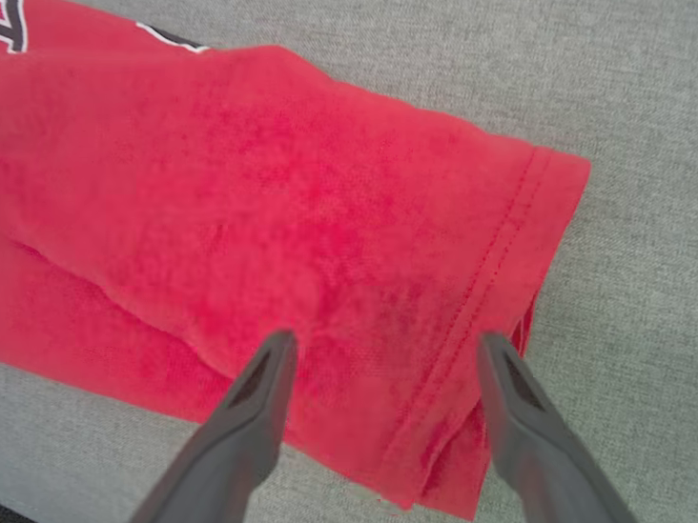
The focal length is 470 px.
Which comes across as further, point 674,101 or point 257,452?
point 674,101

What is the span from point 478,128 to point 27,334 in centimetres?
18.7

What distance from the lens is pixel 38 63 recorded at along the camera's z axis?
18.7 centimetres

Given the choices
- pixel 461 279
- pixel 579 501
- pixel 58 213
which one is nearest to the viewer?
pixel 579 501

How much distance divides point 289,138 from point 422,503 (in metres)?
0.13

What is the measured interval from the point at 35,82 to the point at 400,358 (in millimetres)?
170

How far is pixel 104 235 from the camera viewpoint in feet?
0.59

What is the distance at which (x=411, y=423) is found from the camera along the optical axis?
0.14m

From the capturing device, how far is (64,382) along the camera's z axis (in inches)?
7.36

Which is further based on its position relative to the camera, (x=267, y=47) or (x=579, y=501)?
(x=267, y=47)

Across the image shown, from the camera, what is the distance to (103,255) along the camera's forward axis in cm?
17.9

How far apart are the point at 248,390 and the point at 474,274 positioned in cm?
7.8

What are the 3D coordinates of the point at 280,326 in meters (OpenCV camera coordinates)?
(-0.023, 0.022, 0.160)

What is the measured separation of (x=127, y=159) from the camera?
0.18 m

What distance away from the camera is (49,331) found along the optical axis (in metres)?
0.19

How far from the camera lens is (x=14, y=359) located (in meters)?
0.19

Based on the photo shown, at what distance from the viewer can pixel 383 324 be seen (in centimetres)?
14.9

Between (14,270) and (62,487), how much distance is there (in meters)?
0.09

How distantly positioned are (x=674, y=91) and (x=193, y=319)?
7.11 inches

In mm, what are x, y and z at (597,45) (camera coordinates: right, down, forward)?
(84, -74, 159)

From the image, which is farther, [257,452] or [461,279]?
[461,279]

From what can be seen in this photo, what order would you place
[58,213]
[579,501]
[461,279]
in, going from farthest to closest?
[58,213], [461,279], [579,501]

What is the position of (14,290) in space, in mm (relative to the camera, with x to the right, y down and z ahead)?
(-134, 12, 195)
